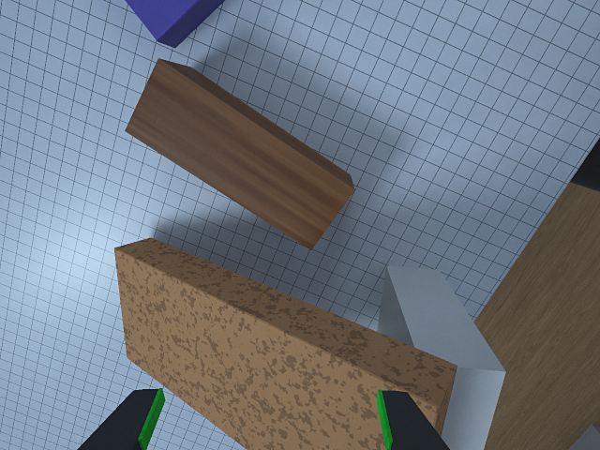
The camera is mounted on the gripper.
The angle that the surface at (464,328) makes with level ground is 90°.
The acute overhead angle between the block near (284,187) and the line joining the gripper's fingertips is 33°.
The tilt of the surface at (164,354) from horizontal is 31°.
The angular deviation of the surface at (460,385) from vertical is 90°.
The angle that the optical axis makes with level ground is 71°.
